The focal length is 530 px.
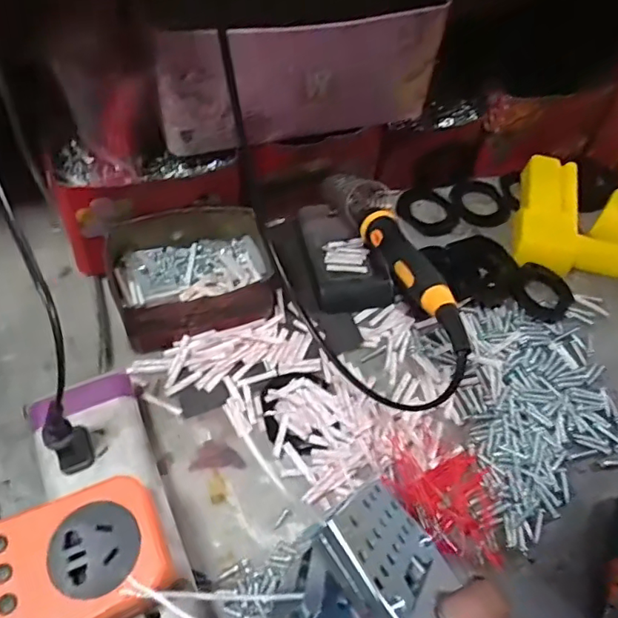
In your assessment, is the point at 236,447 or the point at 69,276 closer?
the point at 236,447

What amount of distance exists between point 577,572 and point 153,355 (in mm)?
307

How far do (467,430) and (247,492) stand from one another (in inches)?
6.10

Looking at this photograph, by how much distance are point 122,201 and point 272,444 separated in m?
0.196

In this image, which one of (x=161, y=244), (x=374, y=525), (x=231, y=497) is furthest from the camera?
(x=161, y=244)

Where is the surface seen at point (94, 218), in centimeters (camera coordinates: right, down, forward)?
(-14.9, -6.3, 37.1)

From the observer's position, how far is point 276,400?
14.40 inches

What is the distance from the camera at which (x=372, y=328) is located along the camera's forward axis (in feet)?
1.342

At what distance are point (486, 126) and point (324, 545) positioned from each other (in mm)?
417

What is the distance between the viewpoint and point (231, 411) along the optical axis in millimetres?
363

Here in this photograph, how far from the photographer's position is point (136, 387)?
0.367 metres

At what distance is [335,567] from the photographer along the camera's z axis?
0.204 meters

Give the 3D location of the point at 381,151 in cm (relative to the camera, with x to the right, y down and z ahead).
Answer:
(6.4, -13.9, 47.1)

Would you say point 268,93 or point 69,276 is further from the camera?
point 69,276

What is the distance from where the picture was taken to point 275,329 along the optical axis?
0.400 metres

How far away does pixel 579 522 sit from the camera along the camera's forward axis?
13.12 inches

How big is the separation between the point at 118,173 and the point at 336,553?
29.3cm

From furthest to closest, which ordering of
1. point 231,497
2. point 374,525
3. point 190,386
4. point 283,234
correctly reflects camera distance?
point 283,234
point 190,386
point 231,497
point 374,525

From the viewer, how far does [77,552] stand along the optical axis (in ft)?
0.825

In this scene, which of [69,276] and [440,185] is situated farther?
[440,185]

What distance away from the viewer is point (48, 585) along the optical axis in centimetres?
24.3

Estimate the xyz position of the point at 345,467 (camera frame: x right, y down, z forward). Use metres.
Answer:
(0.024, 0.103, 0.345)

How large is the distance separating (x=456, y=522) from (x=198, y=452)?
16.7cm
